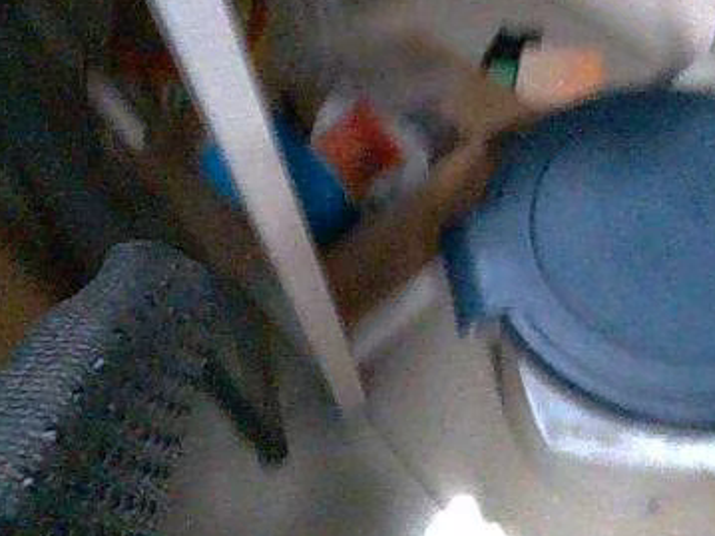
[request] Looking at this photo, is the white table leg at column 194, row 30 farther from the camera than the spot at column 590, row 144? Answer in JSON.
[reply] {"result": false}
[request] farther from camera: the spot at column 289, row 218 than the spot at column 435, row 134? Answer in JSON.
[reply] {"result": false}
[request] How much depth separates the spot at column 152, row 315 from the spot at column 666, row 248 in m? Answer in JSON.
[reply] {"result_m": 0.414}
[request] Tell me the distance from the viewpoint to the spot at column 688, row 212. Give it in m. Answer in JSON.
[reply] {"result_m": 0.510}
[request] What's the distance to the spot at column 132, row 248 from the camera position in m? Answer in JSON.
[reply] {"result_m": 0.095}
